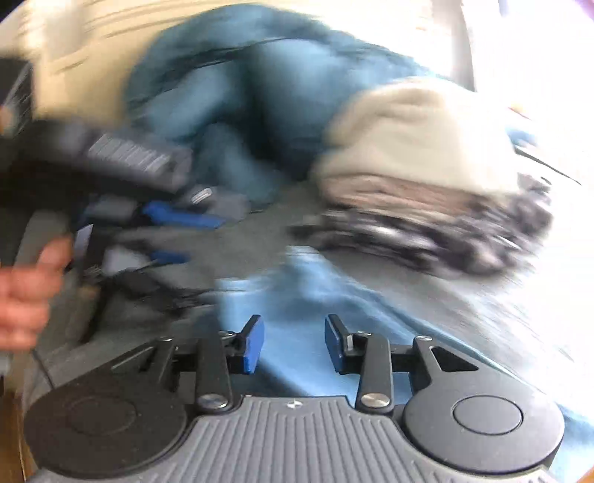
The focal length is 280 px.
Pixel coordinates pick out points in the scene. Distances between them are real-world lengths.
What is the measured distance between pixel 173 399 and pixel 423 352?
73mm

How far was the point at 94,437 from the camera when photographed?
0.036m

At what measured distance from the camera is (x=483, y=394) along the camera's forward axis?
5.2 centimetres

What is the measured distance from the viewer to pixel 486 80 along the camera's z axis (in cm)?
114.0

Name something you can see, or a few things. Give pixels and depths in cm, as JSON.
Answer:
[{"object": "cream garment", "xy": [420, 130], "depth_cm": 37.1}]

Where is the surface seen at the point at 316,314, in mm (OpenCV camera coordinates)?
(15, 49, 237)

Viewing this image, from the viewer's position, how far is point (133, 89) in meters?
0.450

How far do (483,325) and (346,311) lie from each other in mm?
153

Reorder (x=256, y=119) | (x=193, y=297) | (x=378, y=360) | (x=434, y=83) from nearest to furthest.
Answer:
(x=378, y=360), (x=193, y=297), (x=434, y=83), (x=256, y=119)

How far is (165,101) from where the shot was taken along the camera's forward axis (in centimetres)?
38.8

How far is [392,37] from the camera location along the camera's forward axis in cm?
96.2

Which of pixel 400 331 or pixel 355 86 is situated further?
pixel 355 86

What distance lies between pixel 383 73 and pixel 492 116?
24.7 centimetres

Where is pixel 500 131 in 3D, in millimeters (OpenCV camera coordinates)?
(387, -244, 390)

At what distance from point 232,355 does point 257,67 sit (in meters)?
0.525

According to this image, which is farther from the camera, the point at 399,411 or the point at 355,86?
the point at 355,86

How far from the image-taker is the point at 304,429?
0.048 metres

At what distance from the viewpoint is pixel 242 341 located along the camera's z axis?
0.303 ft
